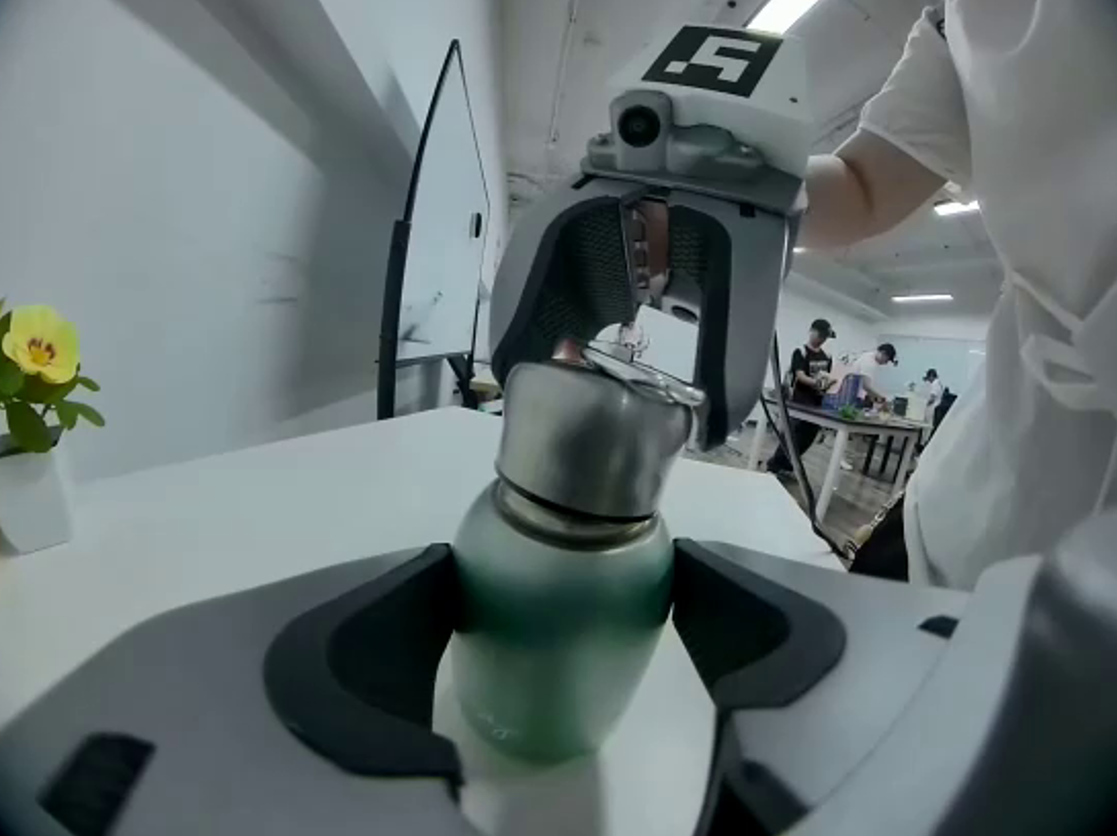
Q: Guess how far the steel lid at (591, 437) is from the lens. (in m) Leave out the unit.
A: 0.063
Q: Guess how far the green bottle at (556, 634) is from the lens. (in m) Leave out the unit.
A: 0.062
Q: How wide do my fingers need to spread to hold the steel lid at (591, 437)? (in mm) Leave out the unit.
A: 41
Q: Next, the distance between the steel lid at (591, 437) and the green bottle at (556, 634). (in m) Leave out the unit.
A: 0.049
